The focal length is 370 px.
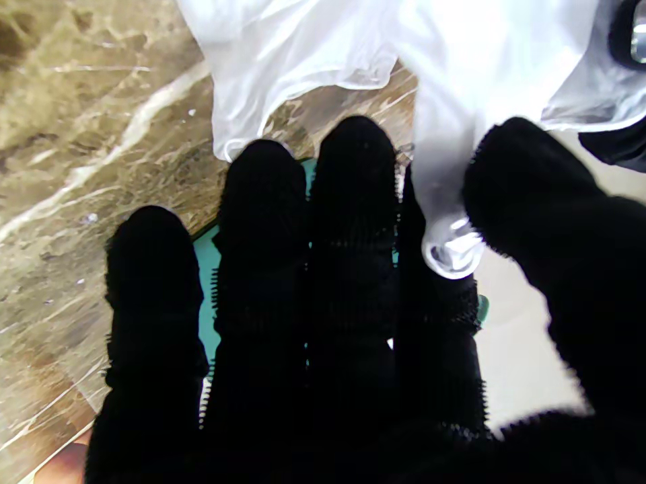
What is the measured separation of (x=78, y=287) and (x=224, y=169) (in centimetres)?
8.4

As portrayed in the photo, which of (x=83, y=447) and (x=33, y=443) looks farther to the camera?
(x=83, y=447)

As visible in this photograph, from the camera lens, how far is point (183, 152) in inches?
5.74

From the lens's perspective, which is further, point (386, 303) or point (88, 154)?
point (88, 154)

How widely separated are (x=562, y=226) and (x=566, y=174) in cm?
1.2

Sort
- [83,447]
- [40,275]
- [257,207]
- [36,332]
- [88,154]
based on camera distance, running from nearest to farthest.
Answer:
[257,207]
[88,154]
[40,275]
[36,332]
[83,447]

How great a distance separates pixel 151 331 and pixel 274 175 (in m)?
0.05

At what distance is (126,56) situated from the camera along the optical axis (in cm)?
9.6

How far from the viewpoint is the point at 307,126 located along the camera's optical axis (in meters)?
0.21

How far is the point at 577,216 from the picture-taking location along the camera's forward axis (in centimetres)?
5.9

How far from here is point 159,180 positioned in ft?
0.49

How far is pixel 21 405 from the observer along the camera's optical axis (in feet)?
0.78

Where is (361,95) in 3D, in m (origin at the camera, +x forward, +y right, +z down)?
(0.229, 0.025, -0.092)

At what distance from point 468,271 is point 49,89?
11.4 centimetres

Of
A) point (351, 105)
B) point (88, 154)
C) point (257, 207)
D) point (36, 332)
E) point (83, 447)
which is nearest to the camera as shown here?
point (257, 207)

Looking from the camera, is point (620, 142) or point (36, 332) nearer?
point (620, 142)

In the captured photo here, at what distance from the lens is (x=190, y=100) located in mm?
125

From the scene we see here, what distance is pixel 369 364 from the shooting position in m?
0.09

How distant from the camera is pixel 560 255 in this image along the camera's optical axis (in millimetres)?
59

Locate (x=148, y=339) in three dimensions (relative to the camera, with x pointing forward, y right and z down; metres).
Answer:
(0.101, -0.046, 0.026)

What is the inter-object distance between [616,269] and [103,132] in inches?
5.03

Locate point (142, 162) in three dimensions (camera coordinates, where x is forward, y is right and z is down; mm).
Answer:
(133, -63, -28)

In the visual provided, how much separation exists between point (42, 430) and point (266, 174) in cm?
36.3
